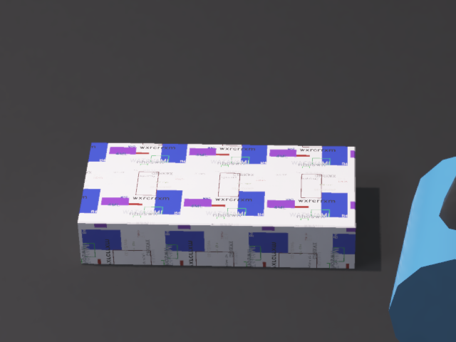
In this image, the depth of pixel <360, 65> is roughly 4.5 feet.
In this image, the depth of pixel <399, 298> is roughly 3.1 feet.
In this image, the depth of the box at <219, 205> is roughly 3.9 feet.
In this image, the depth of pixel <387, 293> is roughly 3.9 feet.
In this image, the depth of pixel <241, 208> is roughly 3.9 feet.
